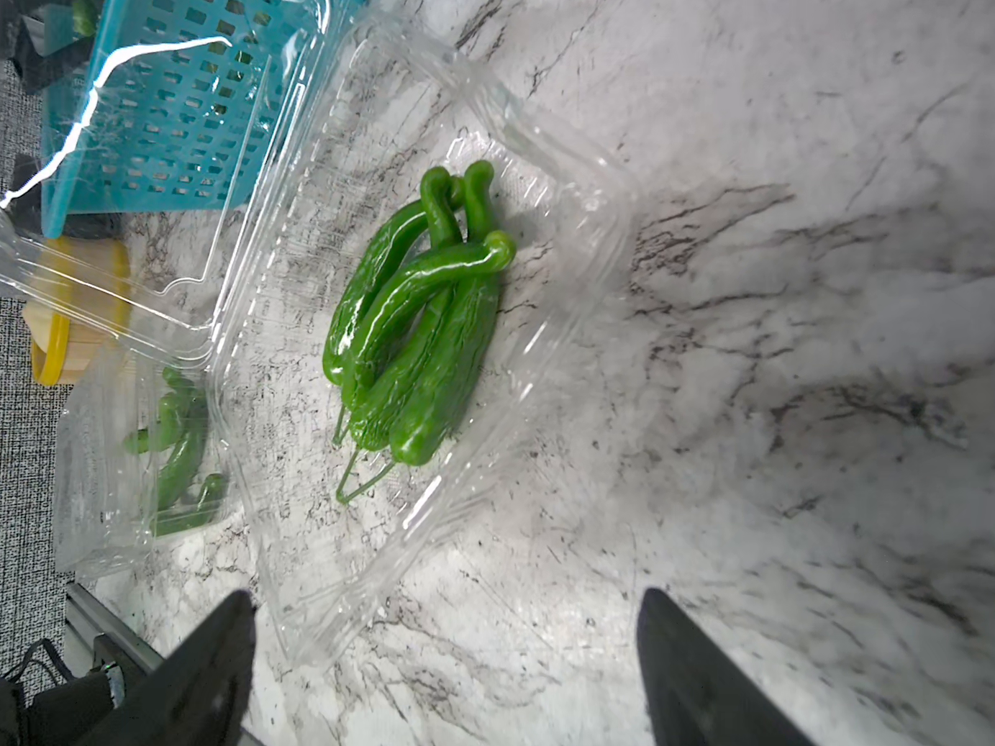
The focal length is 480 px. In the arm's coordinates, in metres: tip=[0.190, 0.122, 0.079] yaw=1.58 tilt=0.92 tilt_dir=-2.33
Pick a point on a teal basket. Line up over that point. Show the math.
Teal basket: pixel (173, 139)
Spot straight below the gripper: (608, 550)
Error right in the picture ≈ -0.210 m
Error up in the picture ≈ 0.174 m
Picture right, in the arm's axes = (cos(yaw), sin(yaw)) = (cos(1.58), sin(1.58)) = (-0.009, 1.000)
Picture up, in the arm's axes = (-sin(yaw), cos(yaw)) = (-1.000, -0.009)
Move = error right × picture right + error up × picture up = -0.210 × (-0.009, 1.000) + 0.174 × (-1.000, -0.009) = (-0.172, -0.212) m
Target = tip + move = (0.190, 0.122) + (-0.172, -0.212) = (0.018, -0.090) m
Length of the move = √((-0.172)² + (-0.212)²) = 0.273 m
Lined up before moving (within 0.02 m)? 0.273 ≥ 0.02, so no
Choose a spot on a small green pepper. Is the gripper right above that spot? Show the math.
Small green pepper: pixel (475, 259)
Spot straight below the gripper: (608, 550)
Error right in the picture ≈ -0.032 m
Error up in the picture ≈ 0.085 m
Picture right, in the arm's axes = (cos(yaw), sin(yaw)) = (cos(1.58), sin(1.58)) = (-0.009, 1.000)
Picture up, in the arm's axes = (-sin(yaw), cos(yaw)) = (-1.000, -0.009)
Move = error right × picture right + error up × picture up = -0.032 × (-0.009, 1.000) + 0.085 × (-1.000, -0.009) = (-0.085, -0.033) m
Target = tip + move = (0.190, 0.122) + (-0.085, -0.033) = (0.105, 0.089) m
Length of the move = √((-0.085)² + (-0.033)²) = 0.091 m
Lined up (within 0.02 m)? 0.091 ≥ 0.02, so no
